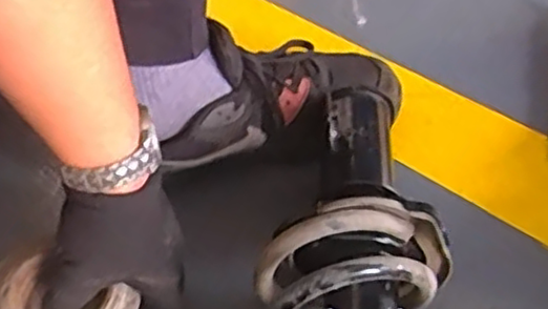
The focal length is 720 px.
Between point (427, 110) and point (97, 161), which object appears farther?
point (427, 110)

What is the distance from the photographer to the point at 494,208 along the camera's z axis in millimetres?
598

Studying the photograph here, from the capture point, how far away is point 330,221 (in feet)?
1.488

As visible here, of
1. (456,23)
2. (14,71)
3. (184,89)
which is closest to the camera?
(14,71)

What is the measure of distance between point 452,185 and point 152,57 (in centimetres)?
27.7

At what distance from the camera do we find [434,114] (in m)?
0.677

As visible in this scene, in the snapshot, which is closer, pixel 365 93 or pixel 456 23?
pixel 365 93

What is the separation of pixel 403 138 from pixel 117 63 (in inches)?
13.18

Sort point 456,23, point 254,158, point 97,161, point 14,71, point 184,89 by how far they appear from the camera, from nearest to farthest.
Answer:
point 14,71 → point 97,161 → point 184,89 → point 254,158 → point 456,23

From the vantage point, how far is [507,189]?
0.609 metres

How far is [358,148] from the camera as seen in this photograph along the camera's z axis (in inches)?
21.20

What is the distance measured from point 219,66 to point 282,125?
0.237ft

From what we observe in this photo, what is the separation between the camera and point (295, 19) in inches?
30.52

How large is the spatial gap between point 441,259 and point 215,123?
20.2 cm

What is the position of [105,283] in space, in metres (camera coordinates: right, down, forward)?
(-0.108, 0.083, 0.462)

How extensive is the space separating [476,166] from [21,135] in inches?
17.52

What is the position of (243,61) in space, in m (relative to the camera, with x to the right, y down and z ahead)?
(-0.025, -0.075, 0.576)

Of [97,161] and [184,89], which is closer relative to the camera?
[97,161]

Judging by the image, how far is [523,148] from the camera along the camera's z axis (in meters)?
0.638

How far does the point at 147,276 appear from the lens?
1.571ft

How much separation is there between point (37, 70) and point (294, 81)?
266 millimetres

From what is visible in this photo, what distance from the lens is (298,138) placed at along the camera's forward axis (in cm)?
61.8

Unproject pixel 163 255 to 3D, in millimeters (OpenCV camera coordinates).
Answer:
(-74, 68, 482)
